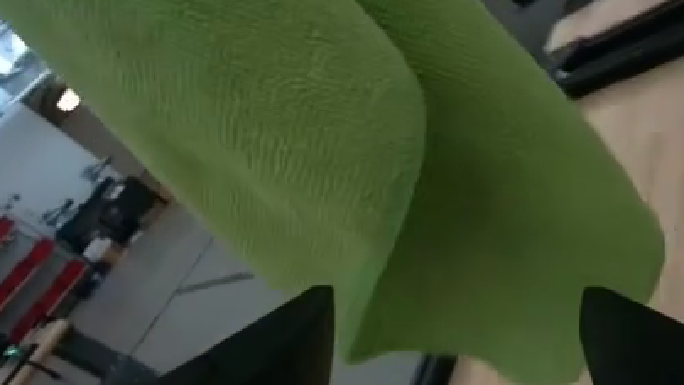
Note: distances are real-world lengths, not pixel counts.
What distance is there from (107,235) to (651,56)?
202.30 inches

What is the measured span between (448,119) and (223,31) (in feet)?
0.17

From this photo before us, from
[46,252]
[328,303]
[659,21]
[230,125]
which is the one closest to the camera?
[328,303]

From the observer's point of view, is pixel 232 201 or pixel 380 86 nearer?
pixel 380 86

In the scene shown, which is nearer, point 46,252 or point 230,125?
point 230,125

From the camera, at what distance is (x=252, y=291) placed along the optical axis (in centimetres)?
339.3

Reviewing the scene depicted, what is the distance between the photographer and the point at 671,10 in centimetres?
47.0

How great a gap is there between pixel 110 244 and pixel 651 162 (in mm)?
5163

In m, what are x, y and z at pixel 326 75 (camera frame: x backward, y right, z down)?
(-0.117, -0.003, -0.024)

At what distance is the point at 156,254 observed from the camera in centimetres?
535.0

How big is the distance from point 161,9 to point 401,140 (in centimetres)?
5.8

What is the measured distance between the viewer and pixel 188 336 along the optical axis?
364.9 cm

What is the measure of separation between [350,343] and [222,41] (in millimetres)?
75

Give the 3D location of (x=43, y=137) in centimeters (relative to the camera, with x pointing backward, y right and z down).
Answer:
(-493.2, -244.5, -44.5)

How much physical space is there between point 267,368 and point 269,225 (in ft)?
0.23

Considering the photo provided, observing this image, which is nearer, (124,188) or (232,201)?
(232,201)

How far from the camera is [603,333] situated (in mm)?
91

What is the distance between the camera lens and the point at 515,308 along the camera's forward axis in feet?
0.46

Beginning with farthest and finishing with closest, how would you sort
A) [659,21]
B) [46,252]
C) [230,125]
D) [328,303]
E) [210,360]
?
[46,252] → [659,21] → [230,125] → [328,303] → [210,360]

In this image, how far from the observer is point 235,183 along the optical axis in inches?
5.36

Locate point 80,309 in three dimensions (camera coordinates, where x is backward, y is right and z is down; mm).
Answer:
(-4927, -2193, 1004)

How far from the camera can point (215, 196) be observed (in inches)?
5.61

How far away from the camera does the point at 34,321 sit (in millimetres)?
4651
